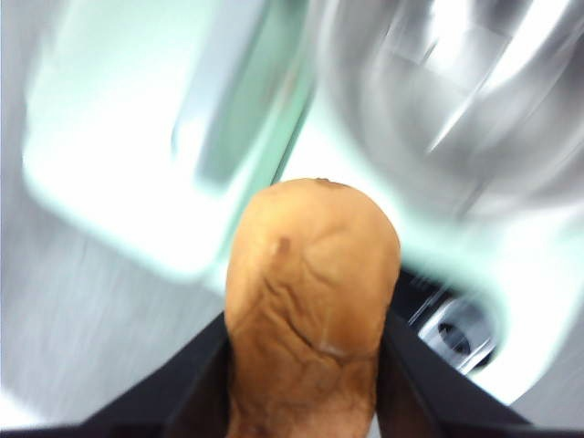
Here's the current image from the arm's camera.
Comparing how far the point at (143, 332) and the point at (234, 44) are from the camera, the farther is the point at (143, 332).
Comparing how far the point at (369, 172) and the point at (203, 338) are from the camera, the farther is the point at (369, 172).
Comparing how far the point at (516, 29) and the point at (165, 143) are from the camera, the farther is the point at (165, 143).
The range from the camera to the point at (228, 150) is 22.0 centimeters.
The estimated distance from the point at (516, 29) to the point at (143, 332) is 33.7 centimeters.
